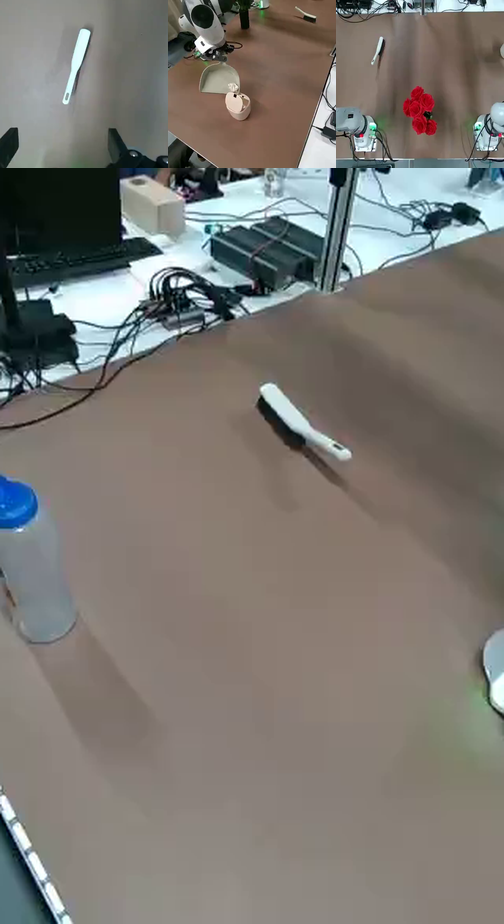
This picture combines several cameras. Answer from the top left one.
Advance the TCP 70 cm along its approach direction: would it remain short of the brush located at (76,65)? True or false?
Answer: false
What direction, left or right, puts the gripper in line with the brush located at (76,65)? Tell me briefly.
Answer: I'm going with right.
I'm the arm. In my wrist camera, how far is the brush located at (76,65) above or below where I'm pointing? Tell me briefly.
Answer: Move 5.6 cm up.
